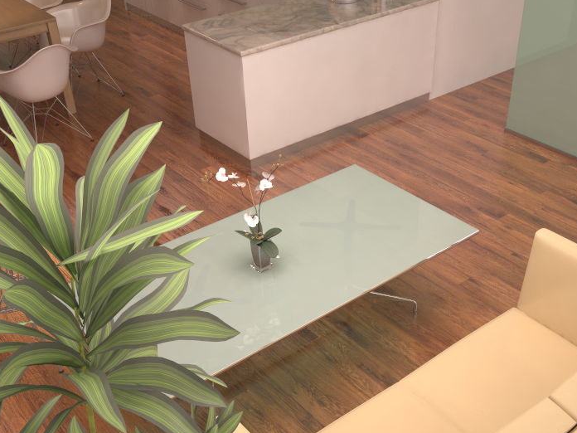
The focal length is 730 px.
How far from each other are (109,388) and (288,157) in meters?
4.35

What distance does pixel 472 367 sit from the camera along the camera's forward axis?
3.01m

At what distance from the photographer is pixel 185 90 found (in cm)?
679

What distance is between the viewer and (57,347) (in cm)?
141

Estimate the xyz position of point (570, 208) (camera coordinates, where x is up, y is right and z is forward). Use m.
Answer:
(0.05, 1.89, 4.85)

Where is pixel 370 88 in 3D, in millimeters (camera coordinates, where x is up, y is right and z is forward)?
(1012, 651, 5870)

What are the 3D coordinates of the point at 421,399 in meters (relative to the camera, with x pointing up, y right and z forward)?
(-0.74, 0.54, 2.91)

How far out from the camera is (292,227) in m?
3.73

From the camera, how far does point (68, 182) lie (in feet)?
17.7

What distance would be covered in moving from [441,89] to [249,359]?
3661 millimetres

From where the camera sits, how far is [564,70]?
5255 mm

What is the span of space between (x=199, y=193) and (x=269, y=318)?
2.21 metres

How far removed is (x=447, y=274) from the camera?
14.0 feet

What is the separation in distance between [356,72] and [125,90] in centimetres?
230

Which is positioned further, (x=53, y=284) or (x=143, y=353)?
(x=143, y=353)

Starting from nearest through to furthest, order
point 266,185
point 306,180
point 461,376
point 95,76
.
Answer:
point 461,376 → point 266,185 → point 306,180 → point 95,76

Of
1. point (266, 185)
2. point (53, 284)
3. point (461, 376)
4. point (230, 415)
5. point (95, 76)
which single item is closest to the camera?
point (53, 284)

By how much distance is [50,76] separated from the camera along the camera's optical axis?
546 centimetres

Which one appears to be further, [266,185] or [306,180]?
[306,180]

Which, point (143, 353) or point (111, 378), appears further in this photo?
point (143, 353)

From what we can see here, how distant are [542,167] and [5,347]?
4.59 meters

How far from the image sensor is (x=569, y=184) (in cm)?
512

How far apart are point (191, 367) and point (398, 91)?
4798 mm
